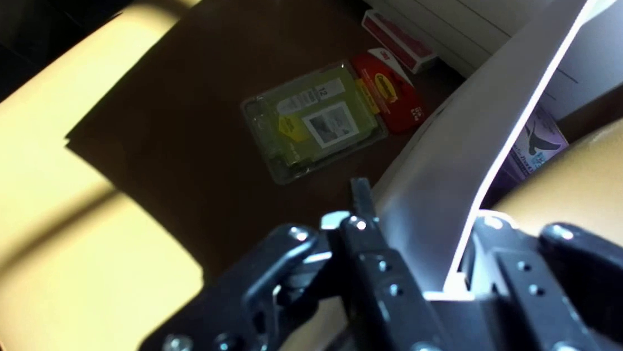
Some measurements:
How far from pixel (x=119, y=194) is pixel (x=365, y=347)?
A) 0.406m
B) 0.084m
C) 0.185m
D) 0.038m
A)
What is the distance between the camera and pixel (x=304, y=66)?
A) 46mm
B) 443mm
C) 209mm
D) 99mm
B)
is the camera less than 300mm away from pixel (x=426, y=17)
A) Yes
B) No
B)
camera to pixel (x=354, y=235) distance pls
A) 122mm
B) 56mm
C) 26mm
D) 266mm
A)
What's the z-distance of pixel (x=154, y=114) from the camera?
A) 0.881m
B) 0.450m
B)
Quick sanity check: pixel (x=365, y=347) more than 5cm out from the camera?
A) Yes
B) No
A)
